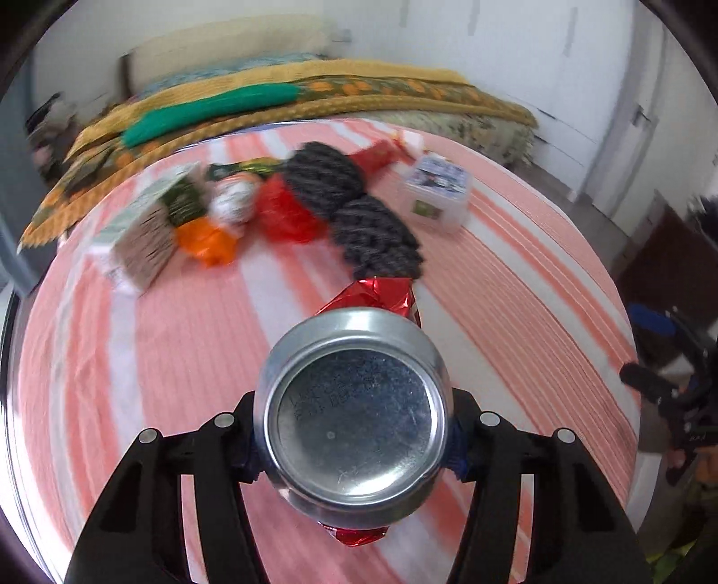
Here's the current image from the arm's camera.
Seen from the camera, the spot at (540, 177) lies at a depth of 159 centimeters.
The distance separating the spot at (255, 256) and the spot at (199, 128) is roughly 36 centimeters.
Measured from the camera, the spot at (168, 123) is 30 centimeters away.
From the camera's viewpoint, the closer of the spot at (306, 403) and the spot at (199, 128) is the spot at (306, 403).
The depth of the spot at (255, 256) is 19 centimeters.
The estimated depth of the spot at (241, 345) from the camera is 14 centimeters.
